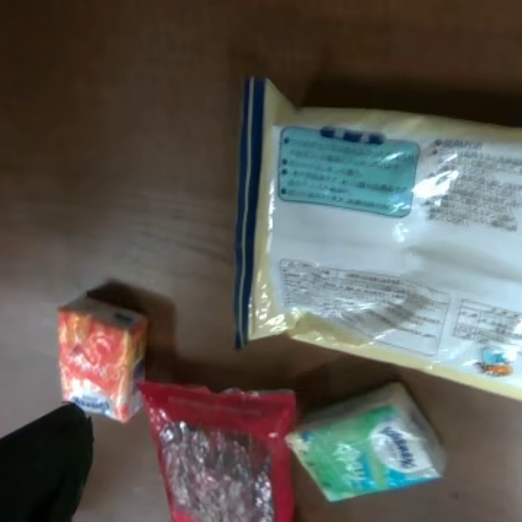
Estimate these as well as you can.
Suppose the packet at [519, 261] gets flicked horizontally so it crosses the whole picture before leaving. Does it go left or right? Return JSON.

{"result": "left"}

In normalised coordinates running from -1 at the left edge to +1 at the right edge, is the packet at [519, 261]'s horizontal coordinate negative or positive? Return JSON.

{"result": "positive"}

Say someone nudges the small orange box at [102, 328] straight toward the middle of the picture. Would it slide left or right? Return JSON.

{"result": "right"}

